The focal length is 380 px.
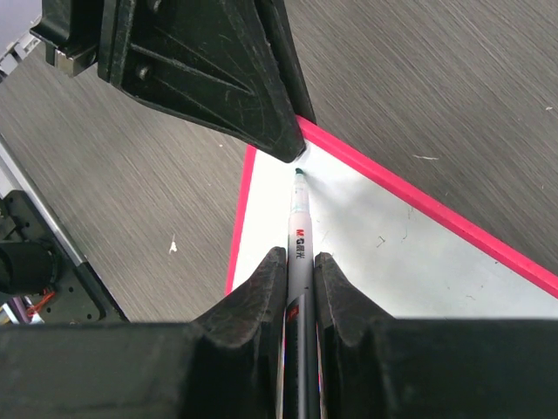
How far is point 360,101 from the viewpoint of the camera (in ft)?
1.283

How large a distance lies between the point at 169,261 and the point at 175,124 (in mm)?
158

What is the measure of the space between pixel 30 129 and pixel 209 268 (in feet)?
0.985

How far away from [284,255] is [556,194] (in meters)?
0.330

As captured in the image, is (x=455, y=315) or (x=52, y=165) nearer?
(x=455, y=315)

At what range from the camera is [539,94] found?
34.4 cm

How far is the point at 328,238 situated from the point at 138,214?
1.052 feet

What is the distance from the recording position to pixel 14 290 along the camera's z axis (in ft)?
1.363

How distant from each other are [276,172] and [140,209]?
0.999ft

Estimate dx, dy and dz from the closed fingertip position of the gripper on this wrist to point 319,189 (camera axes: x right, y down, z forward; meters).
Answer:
(0.012, -0.030, 0.037)

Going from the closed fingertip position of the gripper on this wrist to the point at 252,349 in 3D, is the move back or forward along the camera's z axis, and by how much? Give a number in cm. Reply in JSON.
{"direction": "back", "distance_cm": 9.2}

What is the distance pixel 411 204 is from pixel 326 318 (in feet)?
0.308

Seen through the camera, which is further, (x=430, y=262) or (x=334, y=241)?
(x=334, y=241)

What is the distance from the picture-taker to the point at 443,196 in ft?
1.198

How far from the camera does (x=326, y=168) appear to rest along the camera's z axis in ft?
0.576

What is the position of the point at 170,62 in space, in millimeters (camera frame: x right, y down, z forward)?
(-41, -56, 148)

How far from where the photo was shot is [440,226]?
0.160 metres

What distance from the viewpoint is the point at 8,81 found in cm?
51.5

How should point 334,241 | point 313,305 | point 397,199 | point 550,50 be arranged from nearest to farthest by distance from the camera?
point 313,305 → point 397,199 → point 334,241 → point 550,50

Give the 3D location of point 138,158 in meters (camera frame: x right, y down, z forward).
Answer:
(-0.165, -0.060, 0.459)

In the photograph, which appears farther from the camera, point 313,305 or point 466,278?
point 466,278

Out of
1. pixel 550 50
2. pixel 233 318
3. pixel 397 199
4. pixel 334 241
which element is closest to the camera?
pixel 233 318

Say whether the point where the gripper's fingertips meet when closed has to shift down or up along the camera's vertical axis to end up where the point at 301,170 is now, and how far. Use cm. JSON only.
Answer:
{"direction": "up", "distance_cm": 3.9}

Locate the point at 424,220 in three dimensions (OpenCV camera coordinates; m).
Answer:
(0.065, 0.005, 0.163)

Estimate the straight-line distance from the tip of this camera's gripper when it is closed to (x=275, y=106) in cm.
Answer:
6.3

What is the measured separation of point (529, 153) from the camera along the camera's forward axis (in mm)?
345

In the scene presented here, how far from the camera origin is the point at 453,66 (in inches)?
14.44
